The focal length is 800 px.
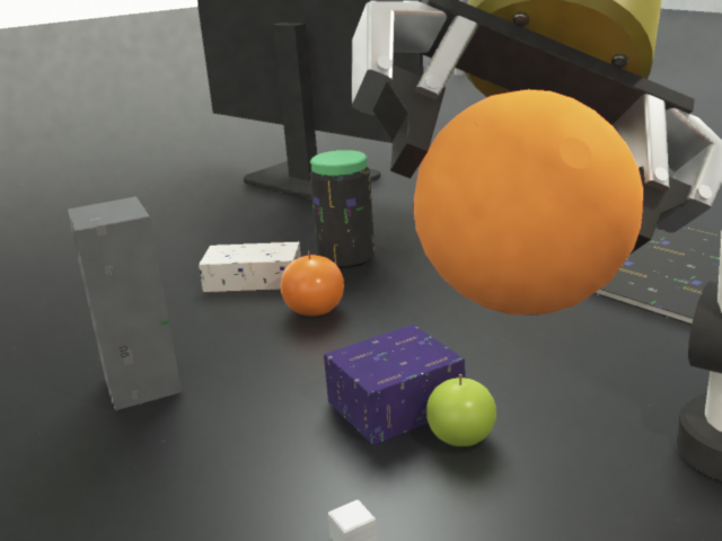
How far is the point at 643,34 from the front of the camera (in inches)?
9.57

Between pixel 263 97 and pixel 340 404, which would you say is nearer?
pixel 340 404

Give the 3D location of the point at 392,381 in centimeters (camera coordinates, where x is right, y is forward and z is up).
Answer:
(2.8, 71.5, -9.9)

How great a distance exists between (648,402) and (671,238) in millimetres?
407

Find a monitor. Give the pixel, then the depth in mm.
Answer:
(290, 76), 1384 mm

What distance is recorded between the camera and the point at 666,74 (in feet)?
7.047

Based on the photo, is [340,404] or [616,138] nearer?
[616,138]

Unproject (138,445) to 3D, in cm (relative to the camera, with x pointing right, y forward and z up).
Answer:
(-20.7, 74.6, -16.3)

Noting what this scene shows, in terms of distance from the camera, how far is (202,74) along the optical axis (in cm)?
264.7

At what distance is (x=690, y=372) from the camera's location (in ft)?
2.619

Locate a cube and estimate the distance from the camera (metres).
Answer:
(352,523), 0.592 metres

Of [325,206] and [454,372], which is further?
[325,206]

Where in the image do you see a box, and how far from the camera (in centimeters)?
(246,266), 103.4 centimeters

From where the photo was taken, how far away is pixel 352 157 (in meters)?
1.065

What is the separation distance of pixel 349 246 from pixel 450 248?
2.828 ft

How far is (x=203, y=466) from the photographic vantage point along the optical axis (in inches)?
27.99

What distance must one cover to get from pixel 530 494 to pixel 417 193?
0.483 metres

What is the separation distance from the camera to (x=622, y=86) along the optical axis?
0.253 m

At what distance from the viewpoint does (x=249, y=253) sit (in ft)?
3.480

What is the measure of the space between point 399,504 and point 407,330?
0.659 ft
